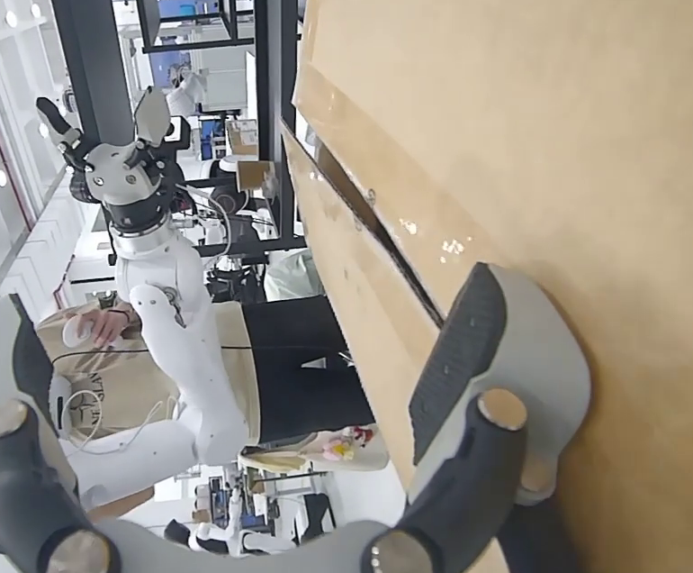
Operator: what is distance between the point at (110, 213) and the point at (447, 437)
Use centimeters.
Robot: 46.6 cm.
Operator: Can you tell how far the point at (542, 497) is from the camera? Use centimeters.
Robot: 8.4 cm.
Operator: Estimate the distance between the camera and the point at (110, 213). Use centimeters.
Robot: 44.1 cm.
